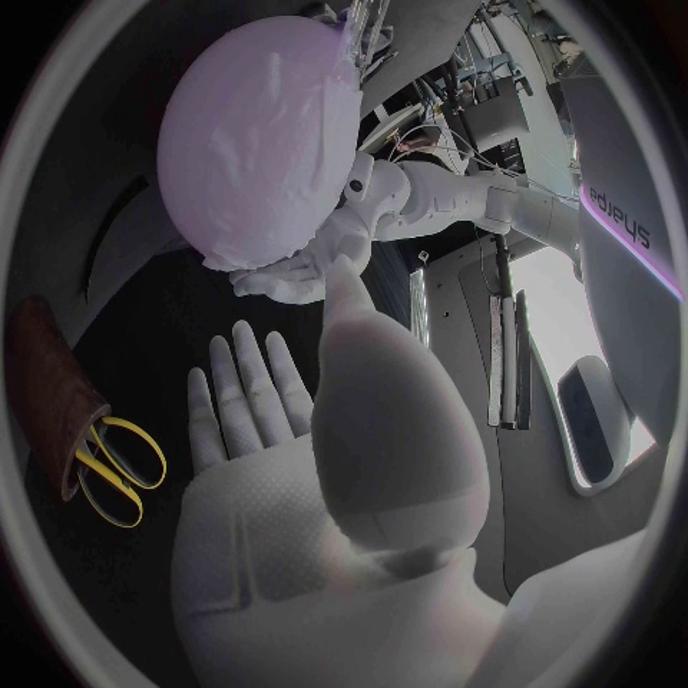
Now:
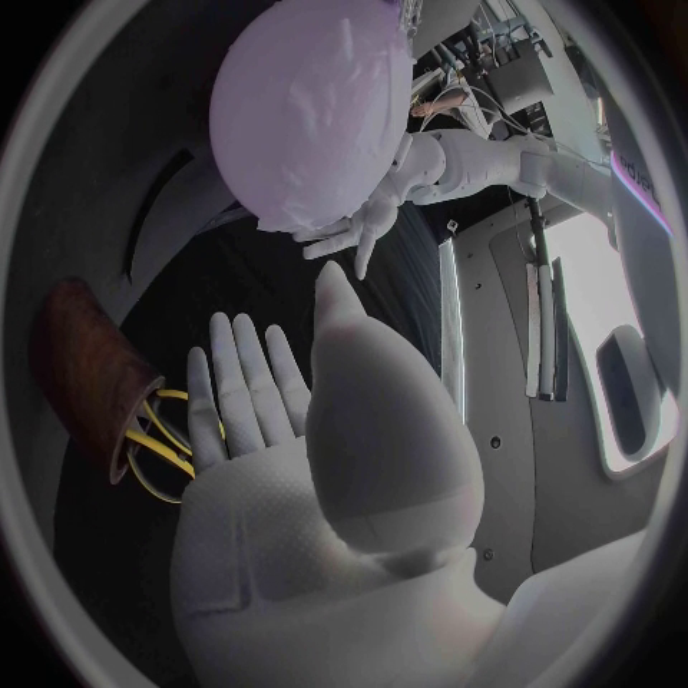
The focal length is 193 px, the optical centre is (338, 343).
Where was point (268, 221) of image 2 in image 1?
[207, 259]
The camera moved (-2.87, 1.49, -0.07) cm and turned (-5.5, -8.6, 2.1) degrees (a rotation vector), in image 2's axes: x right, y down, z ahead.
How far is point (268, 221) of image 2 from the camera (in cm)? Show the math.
Match in image 1: (207, 259)
Lens distortion: too large to triangulate
Depth by eye ≈ 13.0 cm
